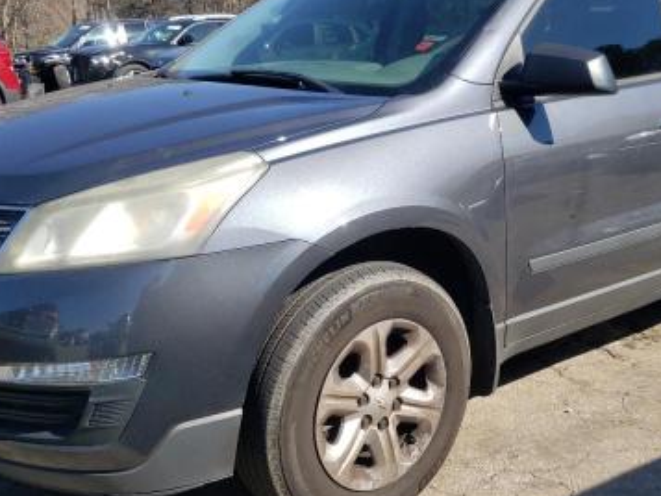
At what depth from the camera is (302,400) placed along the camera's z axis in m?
2.73

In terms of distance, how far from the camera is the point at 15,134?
3070 mm

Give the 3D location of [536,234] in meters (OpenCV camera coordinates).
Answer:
(0.70, -0.05, 3.29)

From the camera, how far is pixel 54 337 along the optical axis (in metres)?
2.51

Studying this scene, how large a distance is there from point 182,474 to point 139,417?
0.21m

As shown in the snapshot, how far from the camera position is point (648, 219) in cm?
368

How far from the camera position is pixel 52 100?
11.6ft

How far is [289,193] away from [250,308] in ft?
1.09

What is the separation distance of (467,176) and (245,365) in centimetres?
95

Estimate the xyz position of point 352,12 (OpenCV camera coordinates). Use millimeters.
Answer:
(88, -910, 3778)

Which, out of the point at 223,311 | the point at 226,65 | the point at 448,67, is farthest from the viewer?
the point at 226,65

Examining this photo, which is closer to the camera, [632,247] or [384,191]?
[384,191]

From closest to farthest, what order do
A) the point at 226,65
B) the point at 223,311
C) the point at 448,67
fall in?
1. the point at 223,311
2. the point at 448,67
3. the point at 226,65

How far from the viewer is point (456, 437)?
132 inches

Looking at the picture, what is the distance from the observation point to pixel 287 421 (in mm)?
2702

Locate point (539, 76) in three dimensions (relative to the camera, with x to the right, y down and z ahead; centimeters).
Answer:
(68, -55, 311)

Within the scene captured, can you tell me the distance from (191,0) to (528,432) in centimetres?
4996

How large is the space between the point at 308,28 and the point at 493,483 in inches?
73.6

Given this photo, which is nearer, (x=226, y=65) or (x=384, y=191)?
(x=384, y=191)

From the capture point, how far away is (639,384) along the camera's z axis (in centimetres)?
400

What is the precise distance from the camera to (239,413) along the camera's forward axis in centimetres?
267

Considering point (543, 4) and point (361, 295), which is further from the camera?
point (543, 4)

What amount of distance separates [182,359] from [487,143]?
1.23 m
